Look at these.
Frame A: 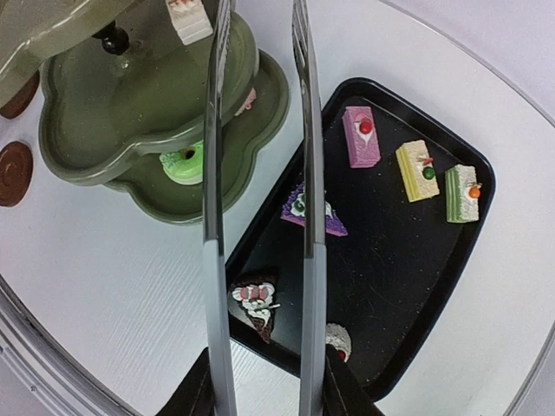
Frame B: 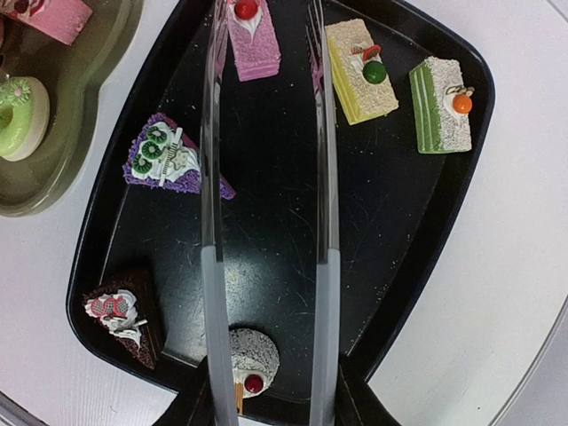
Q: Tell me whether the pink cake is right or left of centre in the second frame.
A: left
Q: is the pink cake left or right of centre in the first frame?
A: right
